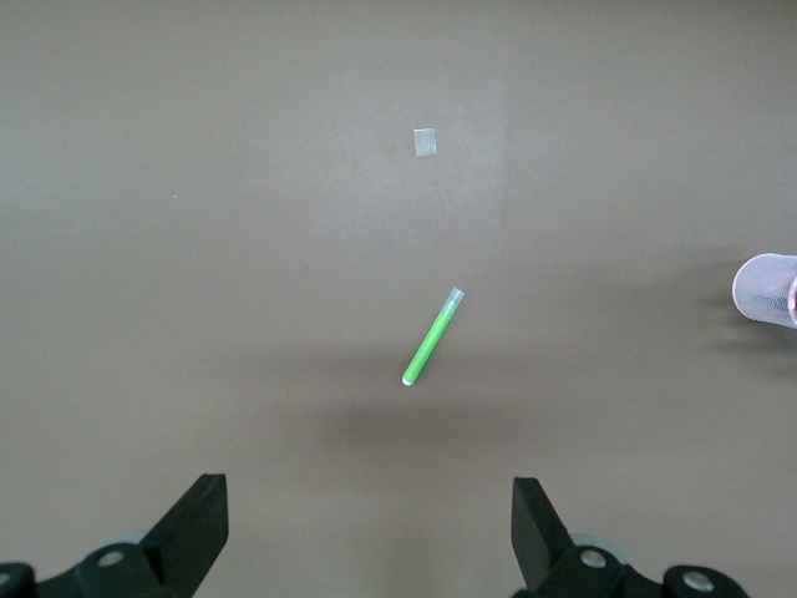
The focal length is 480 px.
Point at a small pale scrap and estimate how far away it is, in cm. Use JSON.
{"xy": [425, 136], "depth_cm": 55.7}
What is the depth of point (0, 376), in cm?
60.6
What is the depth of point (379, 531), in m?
0.63
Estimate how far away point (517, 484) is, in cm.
14.9
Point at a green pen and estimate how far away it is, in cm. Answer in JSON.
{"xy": [438, 327], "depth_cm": 57.9}
